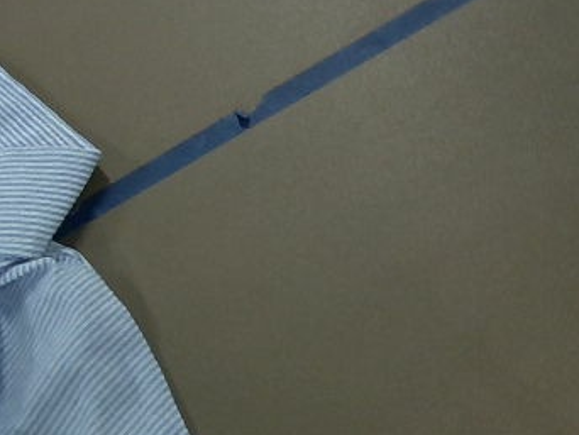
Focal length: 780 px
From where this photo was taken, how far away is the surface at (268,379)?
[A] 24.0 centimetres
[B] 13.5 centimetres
A
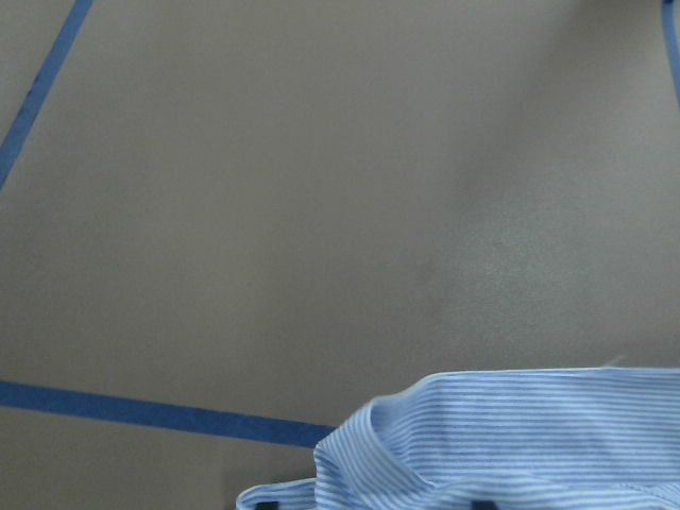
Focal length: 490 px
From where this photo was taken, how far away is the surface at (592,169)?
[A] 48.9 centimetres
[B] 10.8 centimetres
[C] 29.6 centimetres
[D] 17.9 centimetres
C
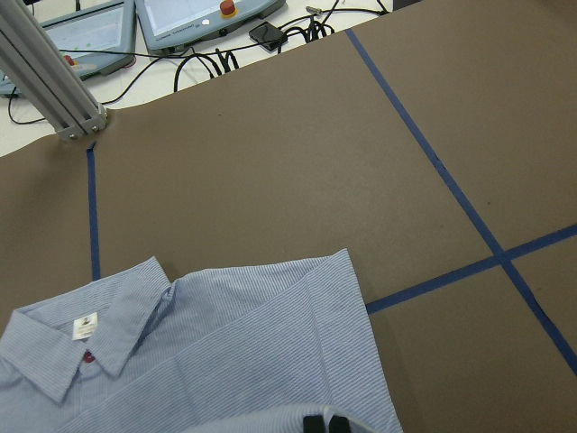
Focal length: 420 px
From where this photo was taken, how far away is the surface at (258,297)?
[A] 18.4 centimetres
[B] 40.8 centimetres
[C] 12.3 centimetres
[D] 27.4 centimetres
B
